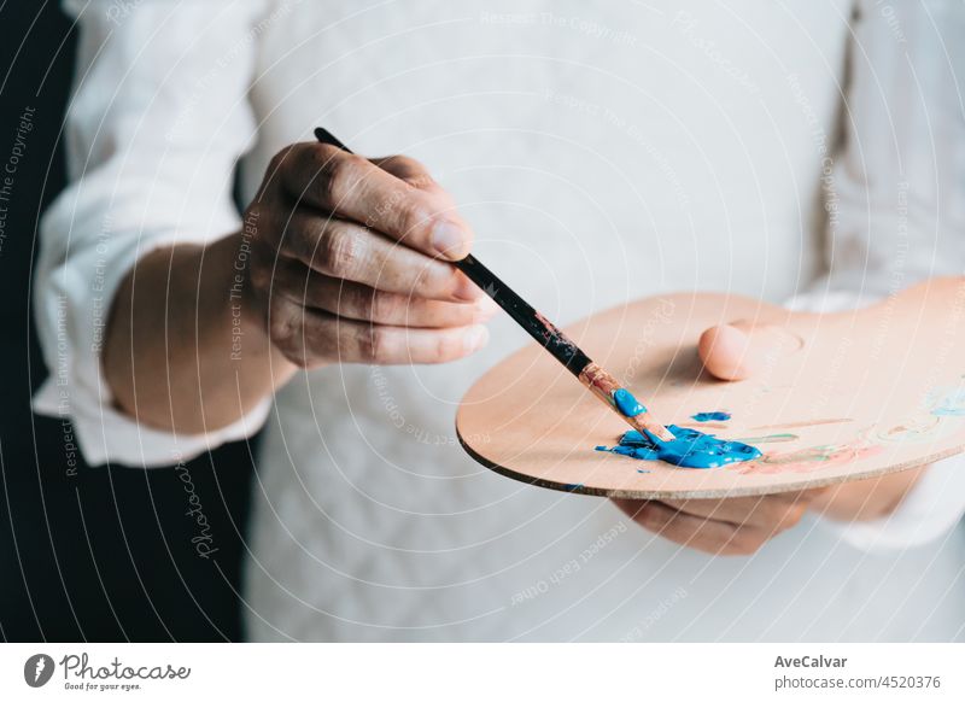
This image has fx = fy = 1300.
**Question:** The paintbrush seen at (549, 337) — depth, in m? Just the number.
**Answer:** 0.524

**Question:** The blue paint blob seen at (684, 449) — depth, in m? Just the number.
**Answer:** 0.477

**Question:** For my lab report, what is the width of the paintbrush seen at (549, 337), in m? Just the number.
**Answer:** 0.009

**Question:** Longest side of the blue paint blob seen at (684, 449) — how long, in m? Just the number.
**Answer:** 0.060

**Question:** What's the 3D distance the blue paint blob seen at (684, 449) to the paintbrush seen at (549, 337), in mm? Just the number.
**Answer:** 78

